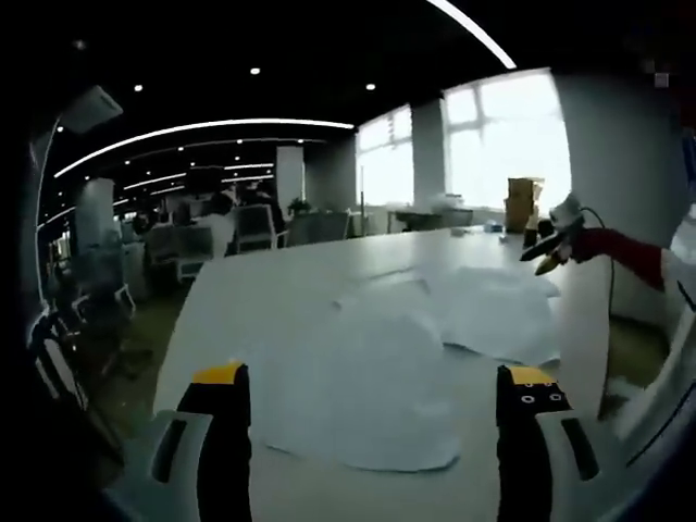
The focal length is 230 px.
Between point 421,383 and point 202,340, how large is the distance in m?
0.343

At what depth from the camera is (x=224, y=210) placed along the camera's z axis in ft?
6.770

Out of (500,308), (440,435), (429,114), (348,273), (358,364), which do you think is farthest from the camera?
(429,114)

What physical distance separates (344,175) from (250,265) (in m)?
4.904

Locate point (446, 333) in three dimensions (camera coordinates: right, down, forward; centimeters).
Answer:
(12.3, 11.3, 33.5)

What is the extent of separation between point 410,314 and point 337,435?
0.885ft

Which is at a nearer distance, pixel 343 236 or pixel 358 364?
pixel 358 364

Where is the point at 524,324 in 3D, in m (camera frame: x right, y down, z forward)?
(0.278, 0.112, 0.329)

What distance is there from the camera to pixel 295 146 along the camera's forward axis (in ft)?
17.315

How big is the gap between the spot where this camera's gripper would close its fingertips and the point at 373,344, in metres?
0.207

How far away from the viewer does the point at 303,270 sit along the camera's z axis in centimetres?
69.7

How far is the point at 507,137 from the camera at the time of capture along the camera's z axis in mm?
2043

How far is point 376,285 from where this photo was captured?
55.6cm

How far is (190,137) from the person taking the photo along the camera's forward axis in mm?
3258

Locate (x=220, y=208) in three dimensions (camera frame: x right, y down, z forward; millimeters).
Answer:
(-1585, -570, 2030)

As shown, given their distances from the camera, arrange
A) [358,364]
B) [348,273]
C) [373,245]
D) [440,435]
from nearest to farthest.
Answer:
[440,435] < [358,364] < [348,273] < [373,245]

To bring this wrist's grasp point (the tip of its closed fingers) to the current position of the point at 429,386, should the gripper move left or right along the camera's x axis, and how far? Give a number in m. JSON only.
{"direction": "right", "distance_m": 0.072}

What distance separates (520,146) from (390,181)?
239.8cm

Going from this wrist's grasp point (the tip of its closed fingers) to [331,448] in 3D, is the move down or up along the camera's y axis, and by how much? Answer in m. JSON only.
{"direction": "down", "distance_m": 0.114}

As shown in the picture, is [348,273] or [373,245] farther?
[373,245]

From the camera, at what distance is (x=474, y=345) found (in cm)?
29.7

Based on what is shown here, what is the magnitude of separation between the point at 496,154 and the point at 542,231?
1.426 m

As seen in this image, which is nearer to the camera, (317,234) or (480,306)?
(480,306)

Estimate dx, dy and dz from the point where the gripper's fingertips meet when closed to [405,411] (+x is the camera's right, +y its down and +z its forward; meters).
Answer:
(0.039, 0.101, 0.070)

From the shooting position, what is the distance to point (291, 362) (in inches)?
10.73

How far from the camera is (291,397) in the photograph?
21.1 centimetres

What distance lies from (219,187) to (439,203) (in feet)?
9.390
